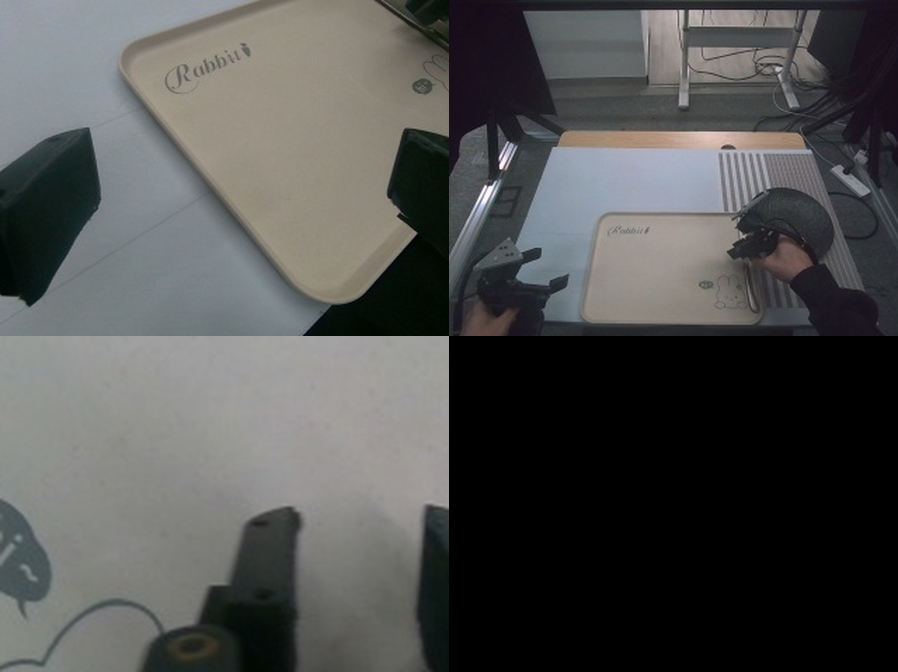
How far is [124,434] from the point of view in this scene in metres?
0.151

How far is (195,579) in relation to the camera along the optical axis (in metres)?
0.140

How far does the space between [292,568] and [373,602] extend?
51mm

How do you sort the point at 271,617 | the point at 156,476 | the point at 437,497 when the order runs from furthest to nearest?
the point at 156,476 → the point at 437,497 → the point at 271,617

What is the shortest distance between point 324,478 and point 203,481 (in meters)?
0.030

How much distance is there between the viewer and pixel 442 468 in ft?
0.409

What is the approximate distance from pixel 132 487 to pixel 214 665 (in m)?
0.088

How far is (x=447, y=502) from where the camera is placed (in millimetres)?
124

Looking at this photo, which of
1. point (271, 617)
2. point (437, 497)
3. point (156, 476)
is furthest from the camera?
point (156, 476)

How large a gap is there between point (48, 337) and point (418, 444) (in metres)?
0.101

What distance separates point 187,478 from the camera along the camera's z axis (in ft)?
0.472

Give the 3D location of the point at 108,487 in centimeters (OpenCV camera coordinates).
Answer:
(-2.8, -0.4, 15.0)

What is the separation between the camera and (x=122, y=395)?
15.2 cm

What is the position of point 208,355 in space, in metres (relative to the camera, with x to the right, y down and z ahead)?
(-0.003, -0.037, 0.146)

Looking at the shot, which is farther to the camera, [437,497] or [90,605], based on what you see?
[90,605]

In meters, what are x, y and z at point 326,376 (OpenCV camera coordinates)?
(0.025, -0.030, 0.136)

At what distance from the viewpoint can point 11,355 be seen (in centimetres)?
16.4

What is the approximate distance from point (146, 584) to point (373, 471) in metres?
0.062

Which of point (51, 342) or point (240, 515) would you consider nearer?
point (240, 515)

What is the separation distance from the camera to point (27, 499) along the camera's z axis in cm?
15.7

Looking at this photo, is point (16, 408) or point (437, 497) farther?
point (16, 408)

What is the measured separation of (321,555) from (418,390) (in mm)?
45

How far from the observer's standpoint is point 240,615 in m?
0.075
